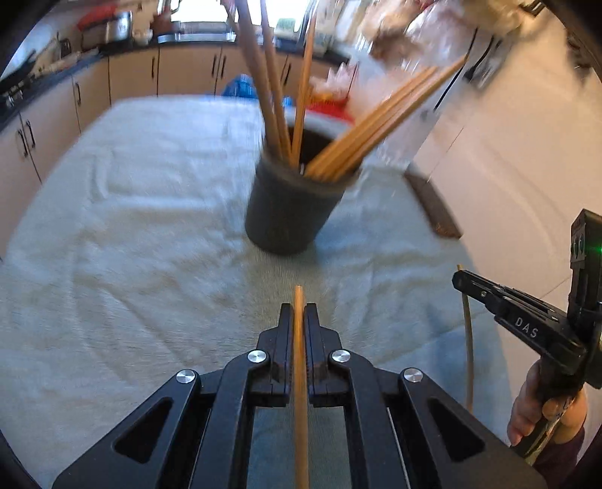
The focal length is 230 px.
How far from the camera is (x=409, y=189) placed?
395mm

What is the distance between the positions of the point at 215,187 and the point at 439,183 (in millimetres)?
580

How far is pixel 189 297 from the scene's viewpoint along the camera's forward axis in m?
0.170

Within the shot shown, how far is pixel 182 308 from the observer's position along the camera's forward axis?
0.163 metres

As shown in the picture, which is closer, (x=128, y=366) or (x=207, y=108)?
(x=128, y=366)

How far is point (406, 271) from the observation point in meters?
0.263

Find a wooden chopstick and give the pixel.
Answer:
(300, 376)

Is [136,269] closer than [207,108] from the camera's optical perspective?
Yes

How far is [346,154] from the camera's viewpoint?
16.9cm

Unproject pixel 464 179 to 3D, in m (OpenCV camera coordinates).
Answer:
(0.419, -0.182, 0.458)

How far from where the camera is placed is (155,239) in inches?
7.38

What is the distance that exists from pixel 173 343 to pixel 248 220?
12.8 cm

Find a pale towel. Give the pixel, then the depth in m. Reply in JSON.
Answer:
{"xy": [131, 225], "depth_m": 0.186}

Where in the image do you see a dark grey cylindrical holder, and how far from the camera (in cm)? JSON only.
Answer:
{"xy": [293, 203], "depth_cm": 17.2}

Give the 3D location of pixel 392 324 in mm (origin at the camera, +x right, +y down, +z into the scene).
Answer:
(95, 74, 213)

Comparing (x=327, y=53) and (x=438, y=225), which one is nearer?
(x=438, y=225)

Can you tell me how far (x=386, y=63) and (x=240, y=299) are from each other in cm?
105.4

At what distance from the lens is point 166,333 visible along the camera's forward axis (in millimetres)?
147

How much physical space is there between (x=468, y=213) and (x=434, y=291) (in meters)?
0.343

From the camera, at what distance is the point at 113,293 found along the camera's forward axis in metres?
0.145
